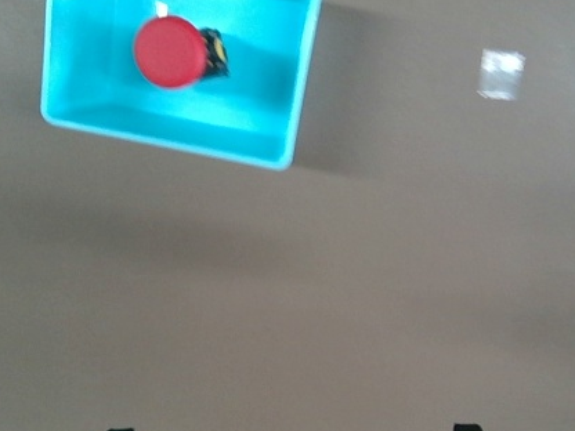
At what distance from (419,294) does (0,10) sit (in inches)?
13.87

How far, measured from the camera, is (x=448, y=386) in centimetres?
41.7

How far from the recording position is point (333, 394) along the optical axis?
42.6 centimetres

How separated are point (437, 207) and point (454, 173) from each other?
0.090ft

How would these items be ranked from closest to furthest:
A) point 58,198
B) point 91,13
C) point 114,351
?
point 91,13
point 58,198
point 114,351

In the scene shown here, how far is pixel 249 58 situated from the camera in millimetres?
370

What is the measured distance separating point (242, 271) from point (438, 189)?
0.157 metres

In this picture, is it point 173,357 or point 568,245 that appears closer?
point 568,245

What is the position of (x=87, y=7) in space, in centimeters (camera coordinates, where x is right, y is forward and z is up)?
(-12.0, 34.0, 12.6)

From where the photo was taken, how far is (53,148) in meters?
0.396

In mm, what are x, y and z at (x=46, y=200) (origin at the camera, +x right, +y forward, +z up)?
(-175, 406, 10)

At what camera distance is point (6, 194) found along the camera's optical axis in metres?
0.407

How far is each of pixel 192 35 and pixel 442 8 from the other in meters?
0.169

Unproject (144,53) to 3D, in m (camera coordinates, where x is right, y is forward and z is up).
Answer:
(-0.076, 0.296, 0.087)

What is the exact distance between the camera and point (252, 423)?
0.438 metres

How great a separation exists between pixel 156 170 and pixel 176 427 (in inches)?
8.40

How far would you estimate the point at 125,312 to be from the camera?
0.422 meters

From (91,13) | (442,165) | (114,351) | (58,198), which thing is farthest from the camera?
(114,351)

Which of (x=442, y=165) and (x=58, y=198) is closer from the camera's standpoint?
(x=442, y=165)

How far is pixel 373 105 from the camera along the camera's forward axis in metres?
0.371

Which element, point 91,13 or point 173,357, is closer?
point 91,13

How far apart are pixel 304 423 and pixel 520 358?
182mm

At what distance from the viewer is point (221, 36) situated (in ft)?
1.209
